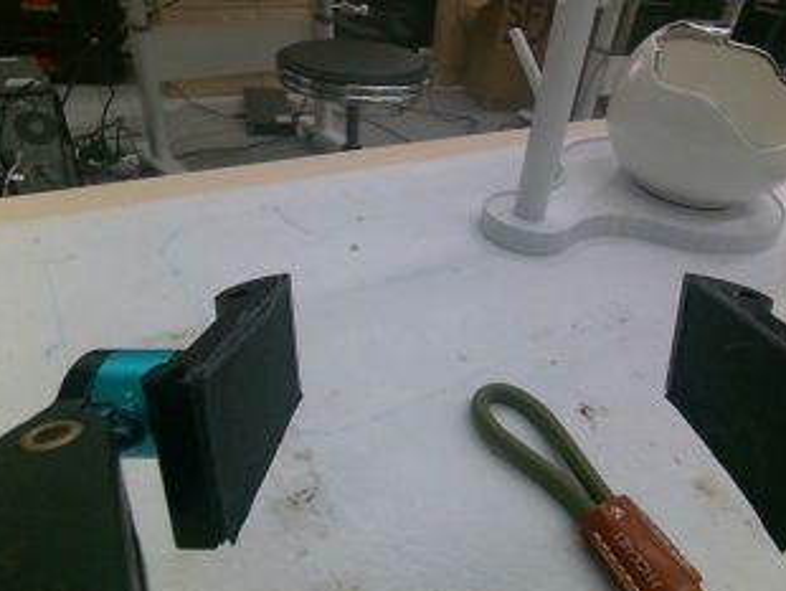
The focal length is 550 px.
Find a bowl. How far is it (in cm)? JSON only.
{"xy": [713, 125], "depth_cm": 32.2}
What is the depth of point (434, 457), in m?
0.199
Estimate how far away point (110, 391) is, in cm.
7.5
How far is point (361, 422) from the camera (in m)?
0.208
